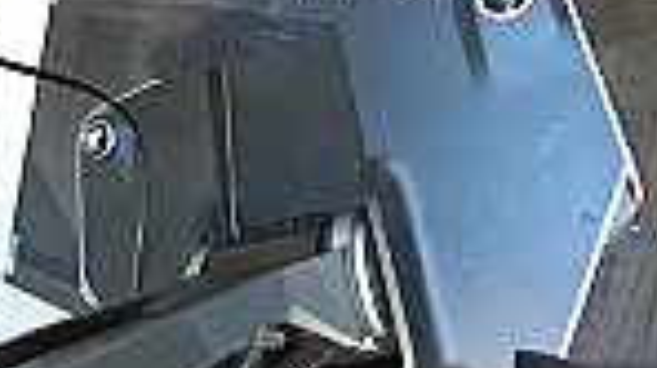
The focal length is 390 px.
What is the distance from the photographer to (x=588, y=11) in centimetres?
58.9

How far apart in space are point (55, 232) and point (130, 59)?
1.486 feet

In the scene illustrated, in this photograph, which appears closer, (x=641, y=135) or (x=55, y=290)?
(x=641, y=135)

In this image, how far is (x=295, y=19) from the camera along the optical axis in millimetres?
745

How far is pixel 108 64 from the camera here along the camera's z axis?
34.70 inches

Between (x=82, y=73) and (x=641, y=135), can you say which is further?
(x=82, y=73)

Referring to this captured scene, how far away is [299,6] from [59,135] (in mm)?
652

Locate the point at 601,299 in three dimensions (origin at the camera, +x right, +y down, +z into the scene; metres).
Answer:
(0.430, 0.182, 0.610)

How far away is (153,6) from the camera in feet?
2.771

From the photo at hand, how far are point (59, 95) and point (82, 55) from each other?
0.111 metres

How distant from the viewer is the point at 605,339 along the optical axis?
1.994ft

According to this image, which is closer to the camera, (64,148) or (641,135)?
(641,135)

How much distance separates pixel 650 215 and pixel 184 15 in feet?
3.027

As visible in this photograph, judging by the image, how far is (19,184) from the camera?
0.952 m

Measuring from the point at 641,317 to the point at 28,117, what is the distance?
1.322m

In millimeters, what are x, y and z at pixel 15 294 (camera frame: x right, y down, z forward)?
(-700, 249, 859)

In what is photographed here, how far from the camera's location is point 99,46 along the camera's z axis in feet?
2.926

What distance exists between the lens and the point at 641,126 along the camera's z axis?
57.3cm

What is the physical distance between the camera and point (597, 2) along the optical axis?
586 mm

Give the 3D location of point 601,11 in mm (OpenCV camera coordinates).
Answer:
(415, -263, 584)

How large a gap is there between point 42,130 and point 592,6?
3.820 feet
